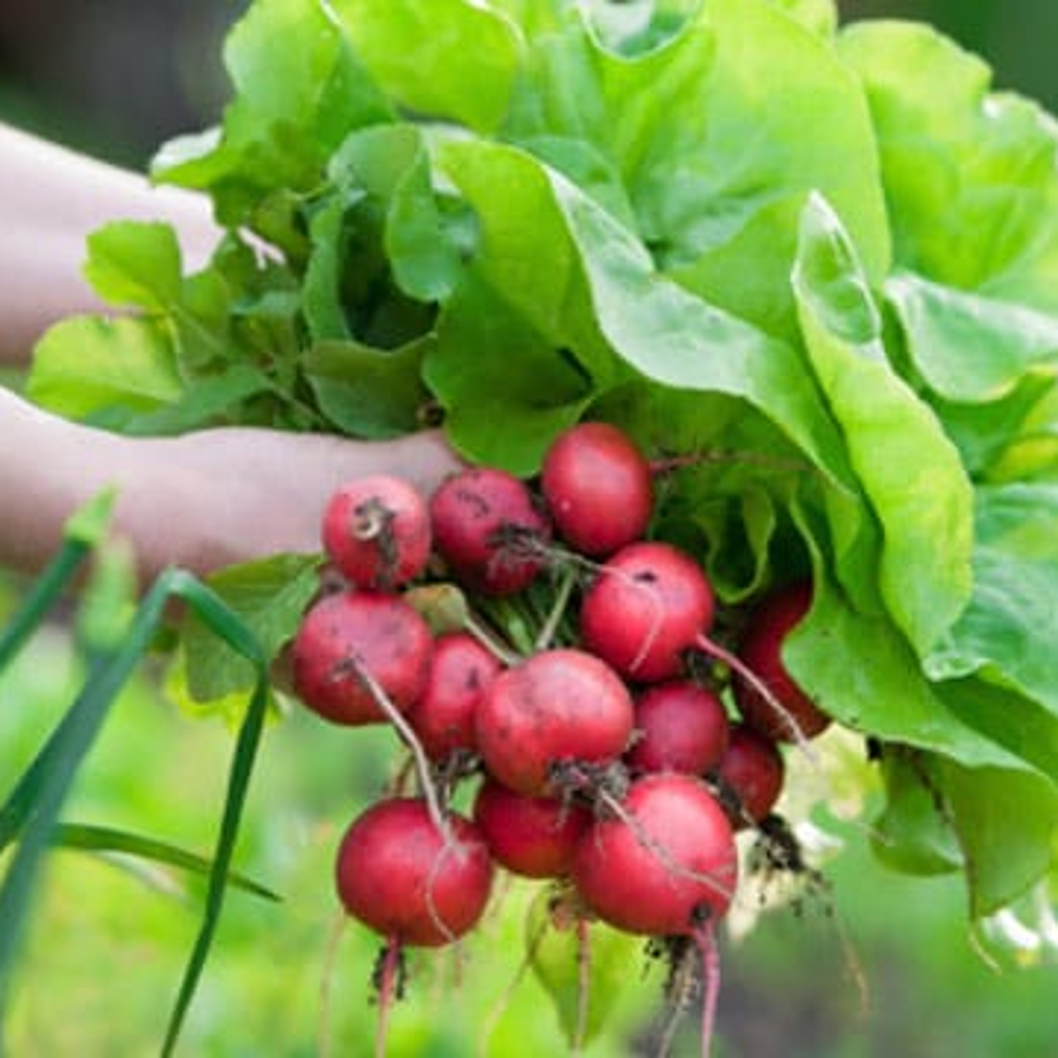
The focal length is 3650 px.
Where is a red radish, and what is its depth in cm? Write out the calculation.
Pixel: (659, 859)
Endpoints: (601, 918), (718, 803)
Size in pixels = √((718 - 601)² + (918 - 803)²) = 164 px
Actual size ≈ 3.3 cm
Distance from the camera = focal length · actual size / size in pixels = 3650 · 3.3 / 164 = 73.4 cm
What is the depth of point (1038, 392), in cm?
83.7
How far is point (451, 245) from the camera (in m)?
0.768
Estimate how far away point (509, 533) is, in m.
0.756
